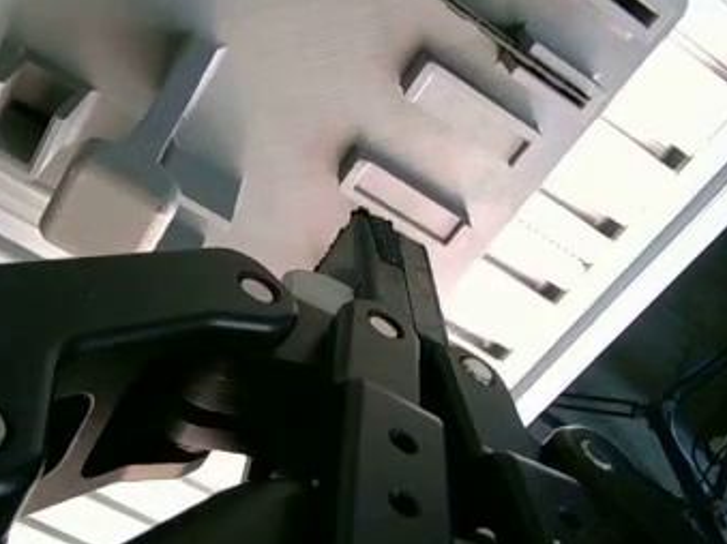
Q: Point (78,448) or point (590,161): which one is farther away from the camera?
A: point (590,161)
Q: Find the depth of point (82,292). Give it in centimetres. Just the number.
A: 9.9
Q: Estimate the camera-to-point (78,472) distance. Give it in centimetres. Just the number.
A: 10.6
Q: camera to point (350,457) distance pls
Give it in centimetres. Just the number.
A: 8.9
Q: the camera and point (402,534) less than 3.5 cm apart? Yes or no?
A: no
